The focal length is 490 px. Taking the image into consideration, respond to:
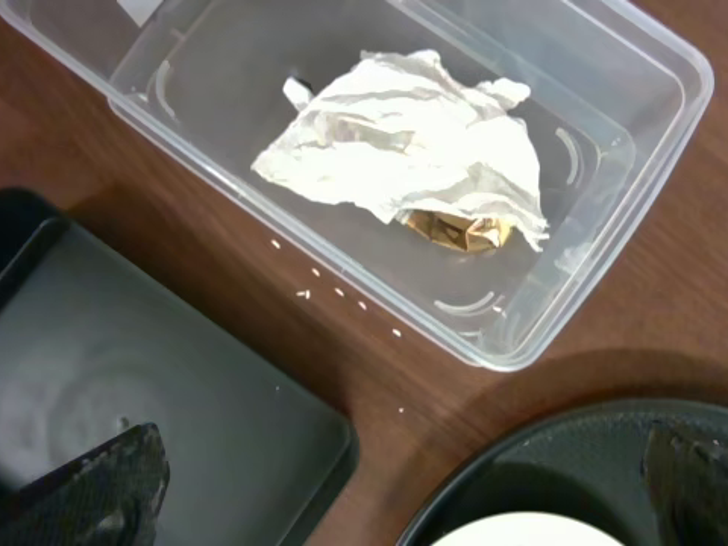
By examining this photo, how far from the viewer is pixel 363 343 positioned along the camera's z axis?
324 mm

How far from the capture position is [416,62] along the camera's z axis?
309mm

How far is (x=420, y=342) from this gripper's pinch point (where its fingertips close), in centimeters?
22.9

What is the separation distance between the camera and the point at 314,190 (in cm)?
30.0

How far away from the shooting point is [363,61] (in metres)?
0.298

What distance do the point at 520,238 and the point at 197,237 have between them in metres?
0.217

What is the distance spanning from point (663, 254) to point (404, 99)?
202mm

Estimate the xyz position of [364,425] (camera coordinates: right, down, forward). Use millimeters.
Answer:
(1, 98, 318)

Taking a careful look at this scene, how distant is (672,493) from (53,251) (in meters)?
0.376

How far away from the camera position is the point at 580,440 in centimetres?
30.1

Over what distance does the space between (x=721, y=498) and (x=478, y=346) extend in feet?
0.800

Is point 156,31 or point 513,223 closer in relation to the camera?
point 513,223

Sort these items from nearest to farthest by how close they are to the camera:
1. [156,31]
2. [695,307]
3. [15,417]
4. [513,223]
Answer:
[513,223] < [695,307] < [15,417] < [156,31]

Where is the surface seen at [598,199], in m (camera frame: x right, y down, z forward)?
(0.158, -0.050, 0.319)

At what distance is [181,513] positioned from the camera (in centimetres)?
31.8

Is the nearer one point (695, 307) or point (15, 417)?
point (695, 307)

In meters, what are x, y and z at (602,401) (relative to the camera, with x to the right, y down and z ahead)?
(0.156, 0.084, 0.307)

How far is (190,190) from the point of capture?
0.348 metres

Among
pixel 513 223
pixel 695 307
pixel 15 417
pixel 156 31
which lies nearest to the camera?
pixel 513 223

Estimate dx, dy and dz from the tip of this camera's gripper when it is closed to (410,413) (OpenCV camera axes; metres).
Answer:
(0.022, 0.056, 0.221)

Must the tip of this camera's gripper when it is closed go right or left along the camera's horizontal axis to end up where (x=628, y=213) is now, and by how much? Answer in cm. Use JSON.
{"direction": "right", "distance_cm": 11.5}

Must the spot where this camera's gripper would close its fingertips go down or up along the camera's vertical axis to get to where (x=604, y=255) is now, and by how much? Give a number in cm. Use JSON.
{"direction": "up", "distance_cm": 4.2}

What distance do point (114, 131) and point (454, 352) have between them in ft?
0.915

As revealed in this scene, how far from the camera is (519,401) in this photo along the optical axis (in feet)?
1.022

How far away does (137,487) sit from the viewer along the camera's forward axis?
0.091m

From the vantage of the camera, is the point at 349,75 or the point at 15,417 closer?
the point at 349,75

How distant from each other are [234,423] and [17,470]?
0.454 ft
